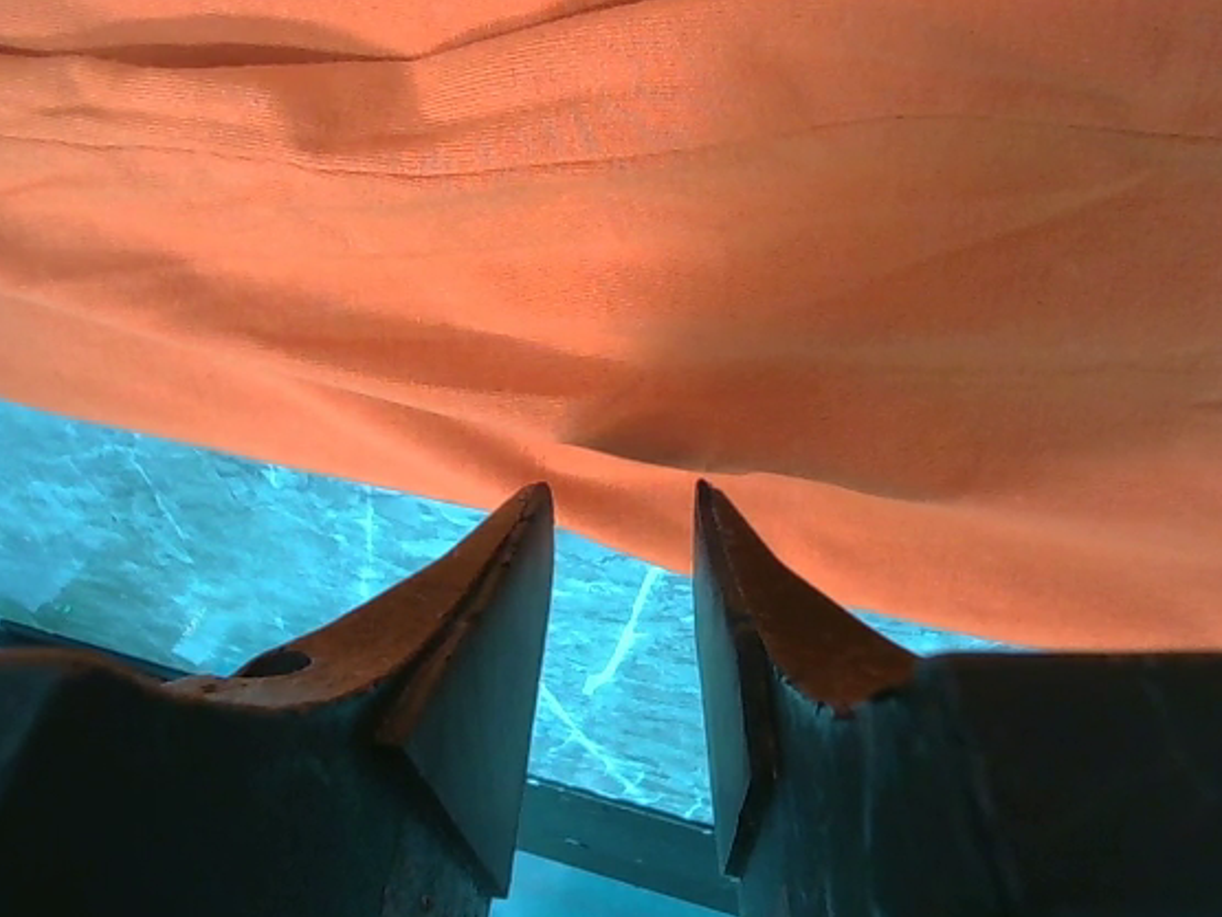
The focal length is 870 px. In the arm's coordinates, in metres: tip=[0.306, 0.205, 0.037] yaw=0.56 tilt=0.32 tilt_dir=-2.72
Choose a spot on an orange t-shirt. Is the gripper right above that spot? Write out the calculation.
Orange t-shirt: pixel (889, 203)
Going straight down, the gripper lands at: (642, 452)
Error right in the picture ≈ 0.032 m
Error up in the picture ≈ 0.059 m
Picture right, in the arm's axes = (cos(yaw), sin(yaw)) = (cos(0.56), sin(0.56)) = (0.847, 0.531)
Picture up, in the arm's axes = (-sin(yaw), cos(yaw)) = (-0.531, 0.847)
Move = error right × picture right + error up × picture up = 0.032 × (0.847, 0.531) + 0.059 × (-0.531, 0.847) = (-0.004, 0.067) m
New position = tip + move = (0.306, 0.205) + (-0.004, 0.067) = (0.302, 0.272) m
Distance to move = √((-0.004)² + 0.067²) = 0.067 m
Lined up (within 0.02 m)? 0.067 ≥ 0.02, so no
